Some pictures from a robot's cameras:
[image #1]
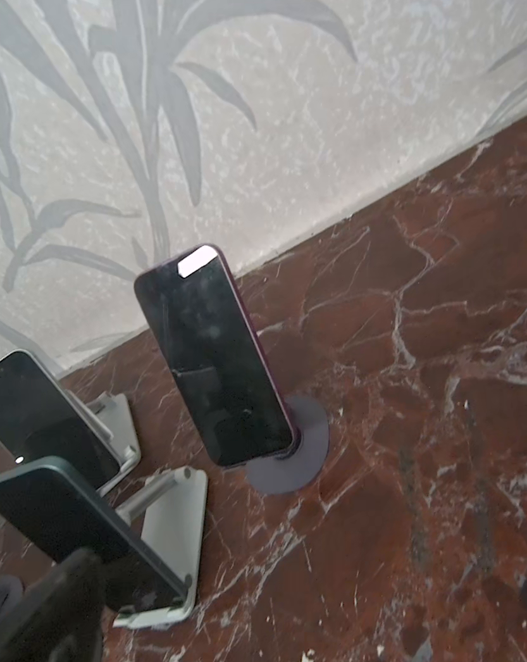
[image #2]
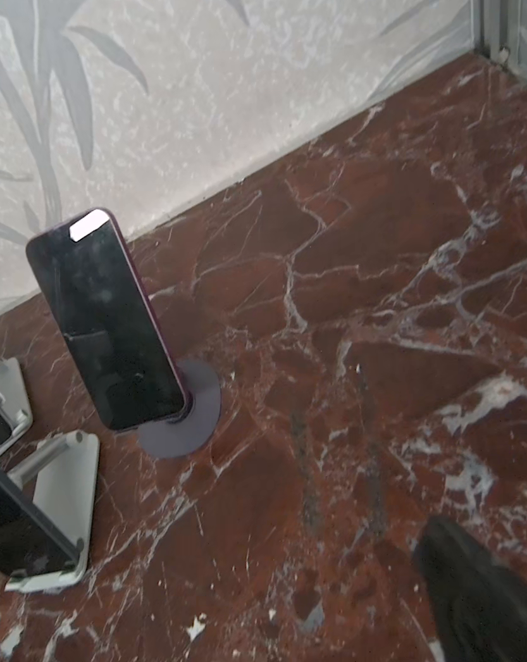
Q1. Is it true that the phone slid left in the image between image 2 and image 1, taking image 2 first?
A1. No.

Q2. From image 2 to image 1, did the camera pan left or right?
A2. Left.

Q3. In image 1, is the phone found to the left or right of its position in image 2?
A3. Right.

